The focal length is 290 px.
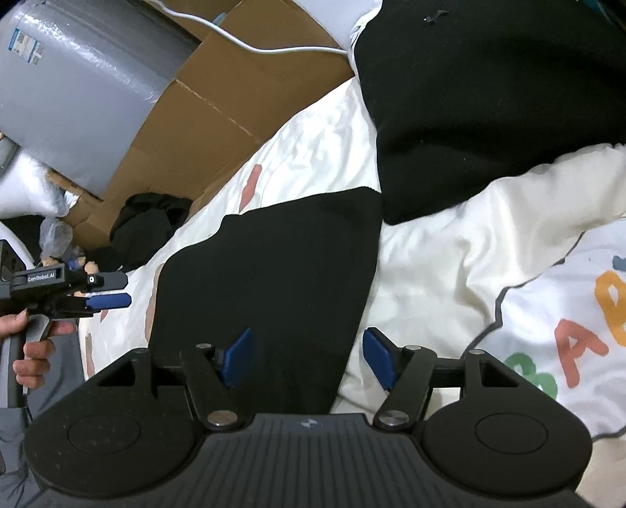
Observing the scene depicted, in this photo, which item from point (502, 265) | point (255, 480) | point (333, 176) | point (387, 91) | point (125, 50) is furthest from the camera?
point (125, 50)

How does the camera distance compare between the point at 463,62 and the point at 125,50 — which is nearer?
the point at 463,62

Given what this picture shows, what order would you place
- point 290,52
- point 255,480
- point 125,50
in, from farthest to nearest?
point 125,50, point 290,52, point 255,480

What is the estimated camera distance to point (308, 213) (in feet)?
0.87

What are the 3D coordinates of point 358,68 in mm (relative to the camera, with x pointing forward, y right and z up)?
(276, 55, 226)

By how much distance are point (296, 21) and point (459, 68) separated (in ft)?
0.92

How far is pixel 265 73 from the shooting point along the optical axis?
38.2 cm

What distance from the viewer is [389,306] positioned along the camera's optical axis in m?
0.20

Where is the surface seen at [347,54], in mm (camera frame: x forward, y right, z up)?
(342, 54, 310)

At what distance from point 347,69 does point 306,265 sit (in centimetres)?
33.1

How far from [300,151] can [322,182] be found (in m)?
0.08

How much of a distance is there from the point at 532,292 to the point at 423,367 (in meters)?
0.10

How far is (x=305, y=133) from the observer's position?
365mm

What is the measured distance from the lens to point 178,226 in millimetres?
651

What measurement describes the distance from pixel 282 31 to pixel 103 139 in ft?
1.73

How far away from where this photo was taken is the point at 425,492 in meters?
0.03

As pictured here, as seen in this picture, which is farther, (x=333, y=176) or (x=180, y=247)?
(x=180, y=247)

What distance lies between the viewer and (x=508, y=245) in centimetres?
14.7

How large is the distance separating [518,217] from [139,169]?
721 millimetres

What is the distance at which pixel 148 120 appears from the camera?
45.5 cm

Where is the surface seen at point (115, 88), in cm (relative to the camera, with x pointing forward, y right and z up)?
(43.5, -42.4, 38.5)

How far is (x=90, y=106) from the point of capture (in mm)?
454

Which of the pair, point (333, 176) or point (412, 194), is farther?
point (333, 176)
